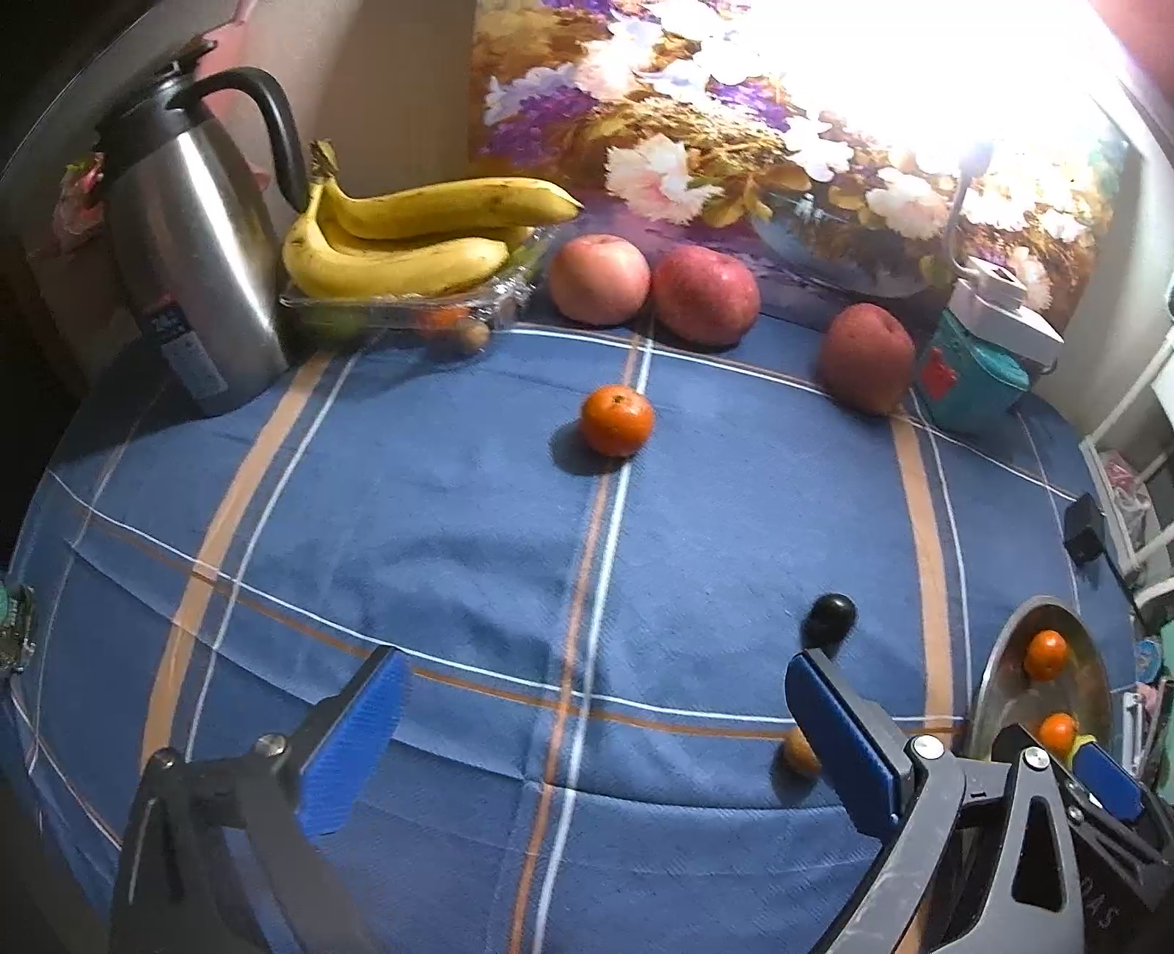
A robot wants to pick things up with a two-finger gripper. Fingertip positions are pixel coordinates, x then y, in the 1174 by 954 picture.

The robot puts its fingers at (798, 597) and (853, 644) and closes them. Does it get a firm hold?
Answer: Yes

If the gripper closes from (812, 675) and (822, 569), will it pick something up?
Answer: Yes

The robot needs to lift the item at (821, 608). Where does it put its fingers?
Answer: [[806, 580], [845, 661]]

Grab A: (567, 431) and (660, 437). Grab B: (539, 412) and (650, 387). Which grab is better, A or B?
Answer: A

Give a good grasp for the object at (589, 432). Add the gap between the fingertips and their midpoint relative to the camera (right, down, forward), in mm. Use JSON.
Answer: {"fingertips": [[560, 421], [668, 440]], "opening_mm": 62, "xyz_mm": [11, -48, 248]}

